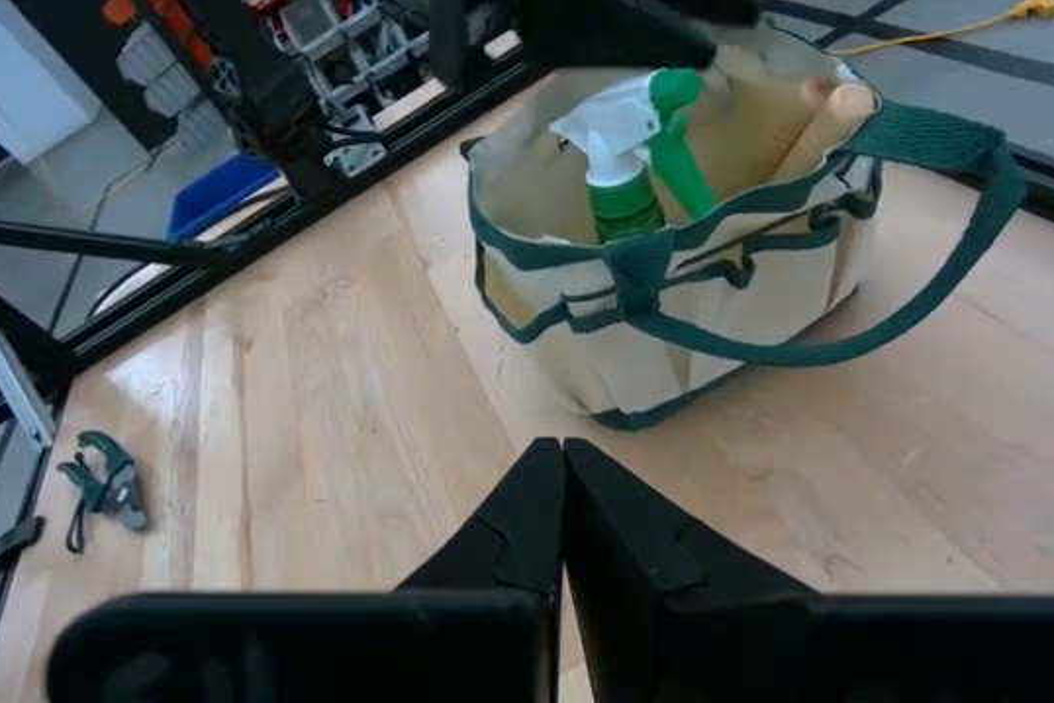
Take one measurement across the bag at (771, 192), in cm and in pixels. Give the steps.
True span ≈ 20.5 cm
Edges: (480, 289), (979, 124)
Apparent span = √((979 − 480)² + (289 − 124)²) = 526 px
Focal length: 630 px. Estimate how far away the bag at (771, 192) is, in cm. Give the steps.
Depth = focal length × true span ÷ apparent span = 630 × 20.5 ÷ 526 = 24.6 cm
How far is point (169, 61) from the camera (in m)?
2.375
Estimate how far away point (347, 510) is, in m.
0.408
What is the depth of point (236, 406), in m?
0.540
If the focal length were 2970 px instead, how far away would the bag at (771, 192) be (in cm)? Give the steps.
Depth = focal length × true span ÷ apparent span = 2970 × 20.5 ÷ 526 = 115.8 cm
